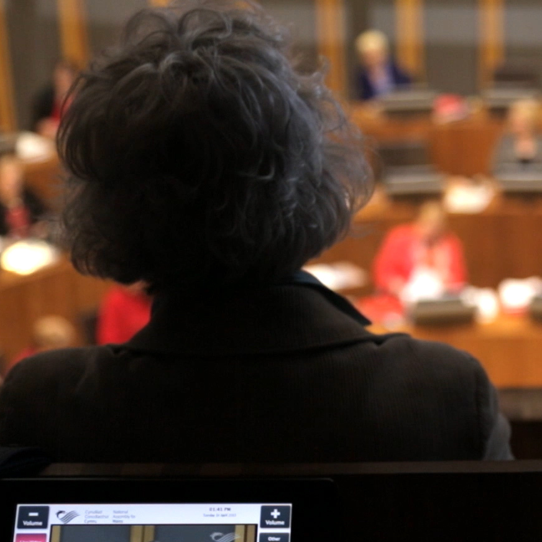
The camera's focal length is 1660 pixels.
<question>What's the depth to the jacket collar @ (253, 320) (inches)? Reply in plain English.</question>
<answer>The z-distance from the camera to the jacket collar @ (253, 320) is 56 in.</answer>
